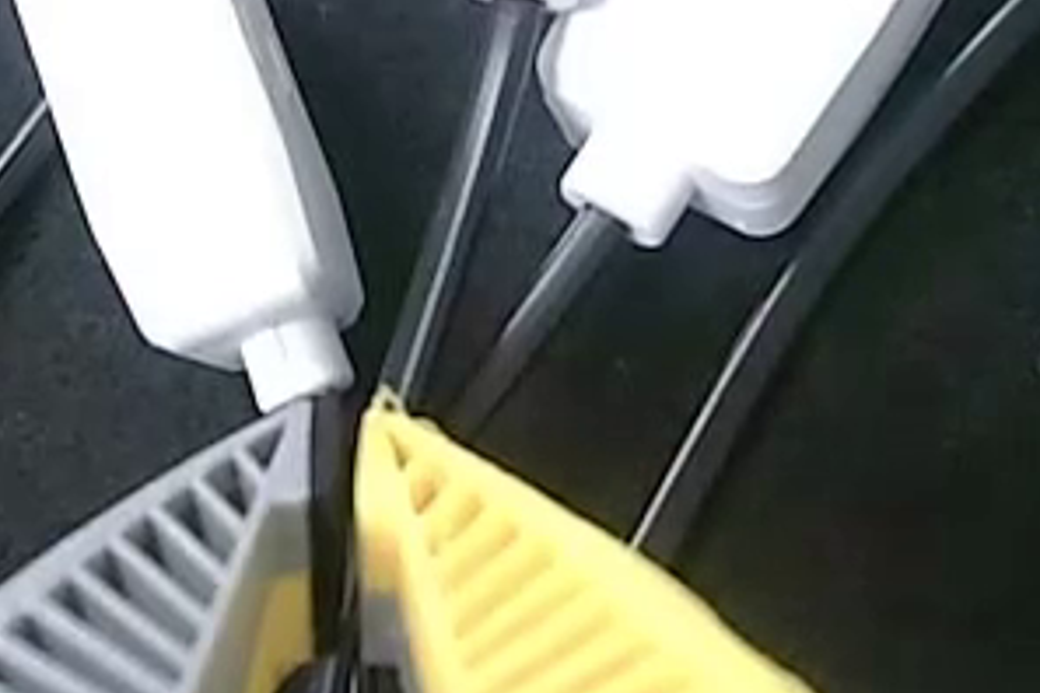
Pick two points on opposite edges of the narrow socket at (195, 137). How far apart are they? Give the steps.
Actual size ≈ 2.6 cm
Edges: (70, 184), (303, 98)
Apparent size = √((303 − 70)² + (184 − 98)²) = 248 px
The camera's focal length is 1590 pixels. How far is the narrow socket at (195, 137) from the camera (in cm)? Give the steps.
Distance from the camera = focal length × actual size ÷ apparent size = 1590 × 2.6 ÷ 248 = 16.7 cm
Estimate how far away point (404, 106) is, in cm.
18.3
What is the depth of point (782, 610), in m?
0.15
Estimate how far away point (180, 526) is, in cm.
11.2
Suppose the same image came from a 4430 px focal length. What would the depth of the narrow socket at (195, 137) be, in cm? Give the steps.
Distance from the camera = focal length × actual size ÷ apparent size = 4430 × 2.6 ÷ 248 = 46.4 cm
